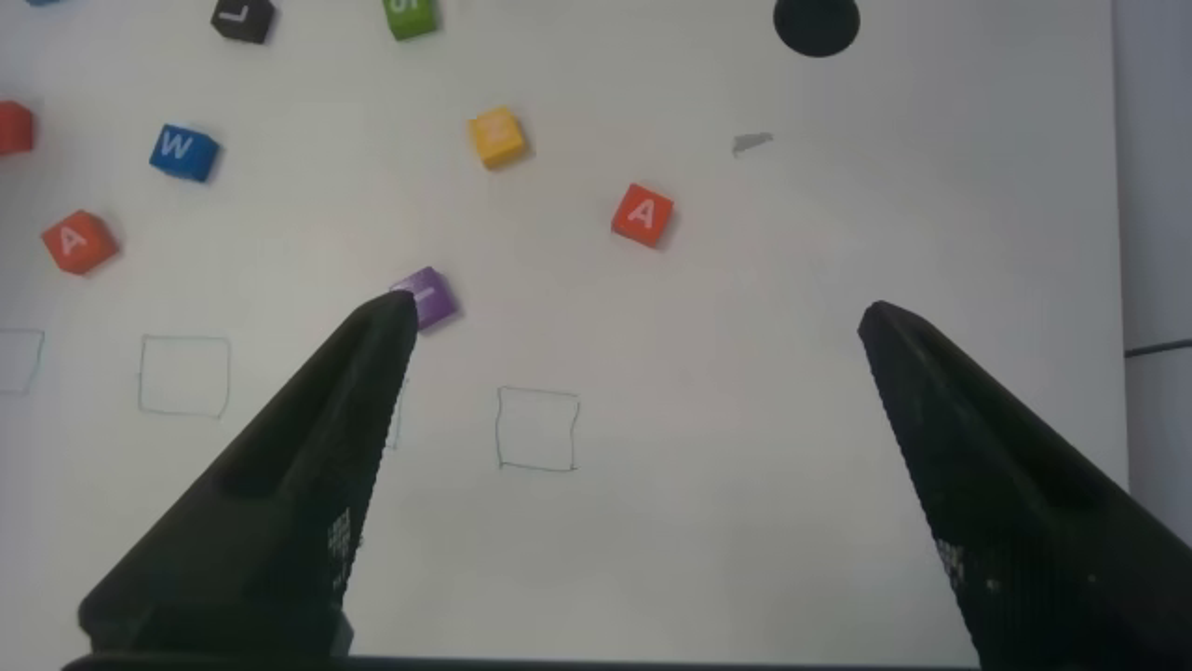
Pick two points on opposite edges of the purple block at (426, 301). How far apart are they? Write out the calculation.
Real span ~ 3.4 cm
Opposite edges: (411, 275), (438, 321)
Apparent span = sqrt((438 - 411)**2 + (321 - 275)**2) = 53 px
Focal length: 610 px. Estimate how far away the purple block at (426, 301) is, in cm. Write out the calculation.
Depth = focal length * real span / apparent span = 610 * 3.4 / 53 = 39.1 cm
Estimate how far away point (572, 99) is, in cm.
40.9
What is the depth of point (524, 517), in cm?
36.8
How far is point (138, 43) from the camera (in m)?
0.421
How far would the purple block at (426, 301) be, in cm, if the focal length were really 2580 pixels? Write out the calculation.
Depth = focal length * real span / apparent span = 2580 * 3.4 / 53 = 165.5 cm
